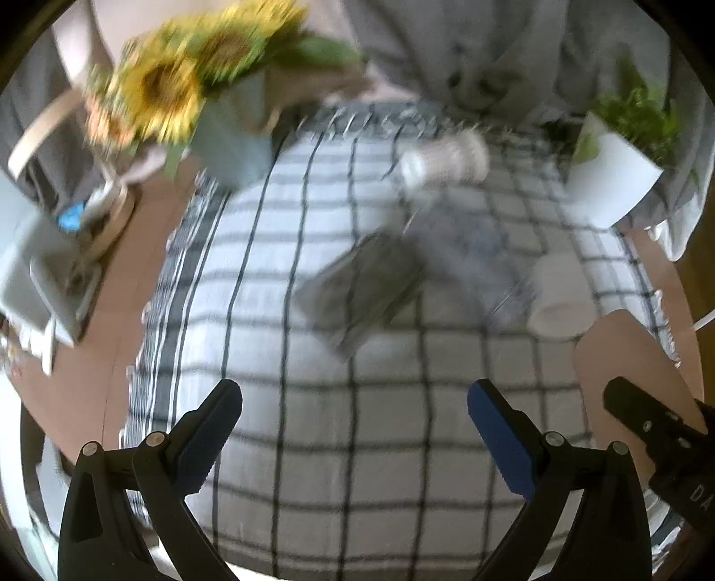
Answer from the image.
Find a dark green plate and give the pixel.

I don't see the dark green plate anywhere in the frame.

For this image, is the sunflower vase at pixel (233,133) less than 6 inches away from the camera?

no

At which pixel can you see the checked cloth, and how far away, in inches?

(335,447), 7.9 inches

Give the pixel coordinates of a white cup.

(563,294)

